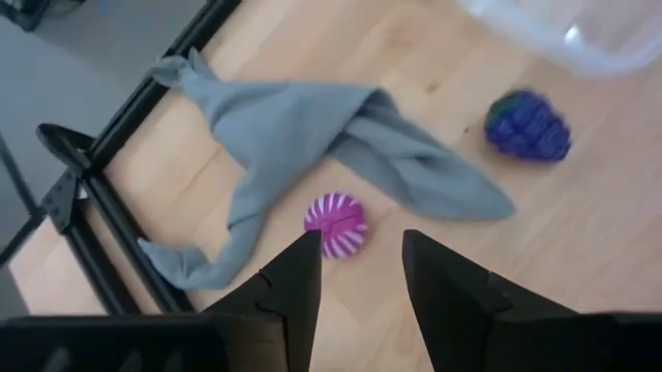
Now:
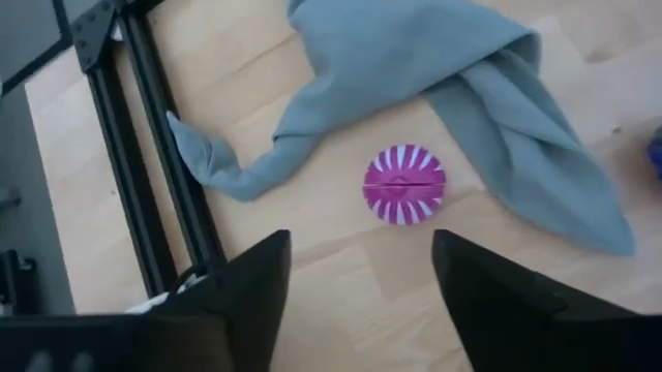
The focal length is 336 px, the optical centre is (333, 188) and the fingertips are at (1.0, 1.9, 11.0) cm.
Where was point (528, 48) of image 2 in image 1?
[381, 98]
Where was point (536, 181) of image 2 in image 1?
[426, 187]
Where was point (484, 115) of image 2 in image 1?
[374, 153]
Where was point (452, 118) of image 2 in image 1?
[355, 163]
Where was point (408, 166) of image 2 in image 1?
[328, 210]
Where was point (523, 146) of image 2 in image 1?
[408, 165]
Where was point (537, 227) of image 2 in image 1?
[443, 220]
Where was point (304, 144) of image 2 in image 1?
[254, 223]
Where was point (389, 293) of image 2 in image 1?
[363, 320]
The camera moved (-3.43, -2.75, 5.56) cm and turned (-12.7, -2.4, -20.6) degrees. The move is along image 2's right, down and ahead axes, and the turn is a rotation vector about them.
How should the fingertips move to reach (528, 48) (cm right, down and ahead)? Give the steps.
In image 1: (381, 98)
Lens distortion: small
Corrected for the turn = (381, 98) rotated by (12.7, 2.4, 20.6) degrees = (445, 41)
Disparity in x = 445 - 528 = -83 px
Pixels from centre = 445 - 333 = 112 px
Depth = (focal length * move right - pixels from centre * move ahead) / disparity = (336 * (-3.43) - 112 * 5.56) / (-83) = (-1152.48 - 622.72) / (-83) = -1775.2 / (-83) = 21.4 cm
Right of the camera: about 12.6 cm
Down from the camera: about -9.1 cm
Offset = (right, down, depth) - fingertips = (12.6, -9.1, 21.4) - (1.0, 1.9, 11.0) = (11.6, -11.0, 10.4) cm
Is that point where the fingertips would close? no
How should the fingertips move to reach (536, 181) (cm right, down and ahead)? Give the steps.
In image 1: (426, 187)
Lens distortion: small
Corrected for the turn = (426, 187) rotated by (12.7, 2.4, 20.6) degrees = (450, 149)
Disparity in x = 450 - 536 = -86 px
Pixels from centre = 450 - 333 = 117 px
Depth = (focal length * move right - pixels from centre * move ahead) / disparity = (336 * (-3.43) - 117 * 5.56) / (-86) = (-1152.48 - 650.52) / (-86) = -1803 / (-86) = 21.0 cm
Right of the camera = (x - centre x) * depth / focal length = (536 - 333) * 21.0 / 336 = 12.7 cm
Down from the camera = (y - centre y) * depth / focal length = (181 - 188) * 21.0 / 336 = -0.4 cm
Offset = (right, down, depth) - fingertips = (12.7, -0.4, 21.0) - (1.0, 1.9, 11.0) = (11.7, -2.3, 10.0) cm
Is that point where the fingertips would close? no
